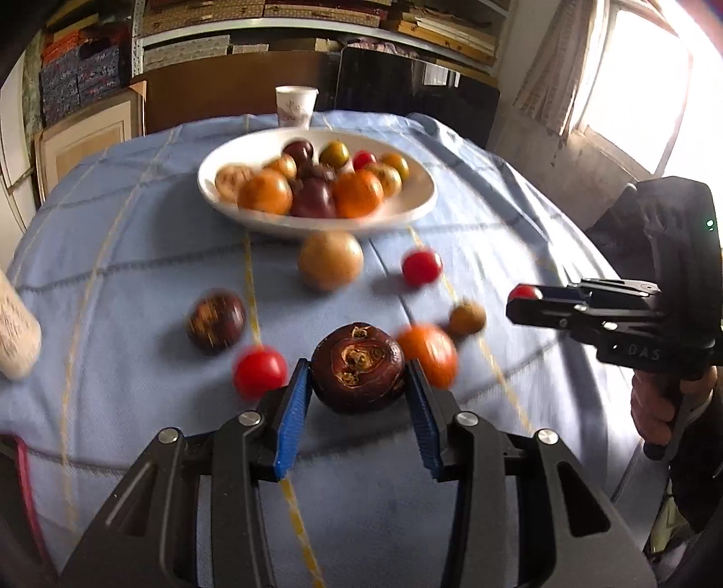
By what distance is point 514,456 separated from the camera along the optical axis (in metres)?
0.06

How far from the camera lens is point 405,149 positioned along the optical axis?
0.44 m

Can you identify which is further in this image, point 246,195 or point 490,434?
point 246,195

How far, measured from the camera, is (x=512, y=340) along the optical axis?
0.670 ft

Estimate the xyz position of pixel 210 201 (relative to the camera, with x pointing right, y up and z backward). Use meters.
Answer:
(-0.121, 0.080, -0.197)

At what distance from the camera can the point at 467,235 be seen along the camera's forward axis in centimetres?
29.1

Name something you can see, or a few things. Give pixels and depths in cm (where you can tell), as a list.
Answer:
- white bowl (420, 199)
- dark brown fruit (356, 367): 11.1 cm

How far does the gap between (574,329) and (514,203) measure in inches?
11.55

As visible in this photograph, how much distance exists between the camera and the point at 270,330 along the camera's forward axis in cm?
17.4

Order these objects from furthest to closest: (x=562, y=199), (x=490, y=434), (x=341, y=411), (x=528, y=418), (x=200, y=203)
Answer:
(x=562, y=199) > (x=200, y=203) > (x=528, y=418) > (x=341, y=411) > (x=490, y=434)

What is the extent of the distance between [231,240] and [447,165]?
387 millimetres

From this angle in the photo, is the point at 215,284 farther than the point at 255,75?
No

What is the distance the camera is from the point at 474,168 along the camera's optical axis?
1.317ft

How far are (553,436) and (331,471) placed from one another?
0.358ft

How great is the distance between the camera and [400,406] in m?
0.16

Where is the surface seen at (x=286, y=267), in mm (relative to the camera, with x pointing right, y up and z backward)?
(-55, 24, -211)

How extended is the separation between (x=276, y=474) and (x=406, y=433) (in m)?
0.10

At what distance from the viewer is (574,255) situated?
320mm
